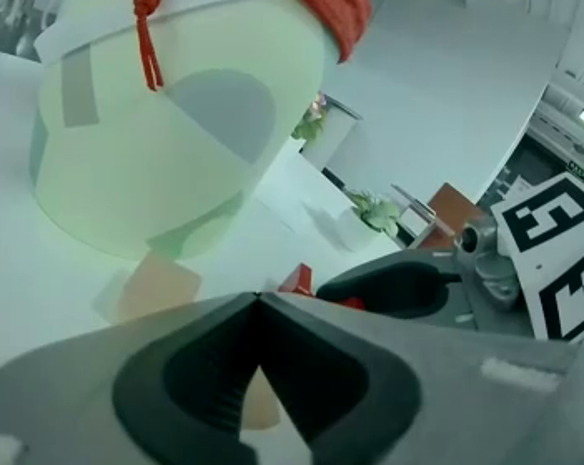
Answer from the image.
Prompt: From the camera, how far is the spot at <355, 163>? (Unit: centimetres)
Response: 245.6 centimetres

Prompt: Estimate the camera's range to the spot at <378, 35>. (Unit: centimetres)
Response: 207.0 centimetres

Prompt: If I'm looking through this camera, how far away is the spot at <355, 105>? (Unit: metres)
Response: 2.352 metres

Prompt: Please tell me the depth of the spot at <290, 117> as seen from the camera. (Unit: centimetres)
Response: 12.8 centimetres

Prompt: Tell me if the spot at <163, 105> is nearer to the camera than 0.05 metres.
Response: No

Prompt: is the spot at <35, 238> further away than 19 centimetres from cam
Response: No

